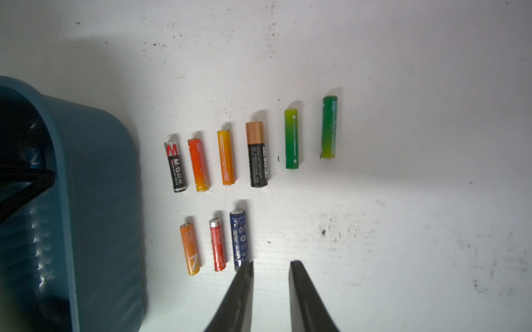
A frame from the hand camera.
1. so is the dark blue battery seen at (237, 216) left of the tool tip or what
Yes.
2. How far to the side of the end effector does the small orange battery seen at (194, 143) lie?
Left by 2.4 inches.
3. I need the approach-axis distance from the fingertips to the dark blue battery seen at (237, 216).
2.3 inches.
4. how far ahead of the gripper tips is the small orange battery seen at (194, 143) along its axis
3.3 inches.
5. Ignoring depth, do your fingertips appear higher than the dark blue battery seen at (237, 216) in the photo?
No.
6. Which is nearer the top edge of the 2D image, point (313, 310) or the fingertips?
The fingertips.
